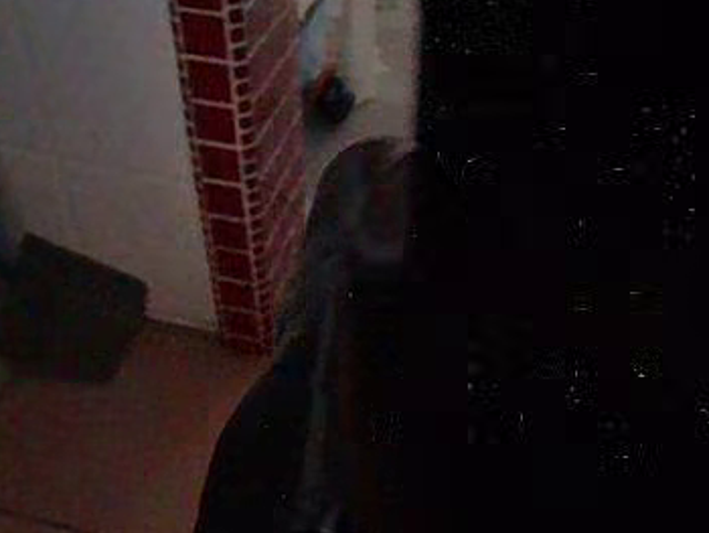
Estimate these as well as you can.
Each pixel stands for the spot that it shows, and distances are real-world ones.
### What's the distance between the point at column 161, row 311 and the point at column 209, row 353?
Approx. 8.4 centimeters

### Range to the point at column 161, row 311?
Approx. 100.0 centimeters

### Farther one, the point at column 175, row 136 or the point at column 11, row 386?
The point at column 11, row 386

### Depth of the point at column 126, row 177 from the viewer?
Approx. 86.6 centimeters

### What's the distance from my viewpoint to the point at column 209, row 353?
Approx. 96.9 centimeters

### Find the distance between the point at column 126, row 177 and the point at column 175, row 136.
Approx. 9.1 centimeters

### the depth at the point at column 227, row 161?
Approx. 80.3 centimeters

### If I'm looking through this camera, how far away is the point at column 294, row 67?
Approx. 86.8 centimeters

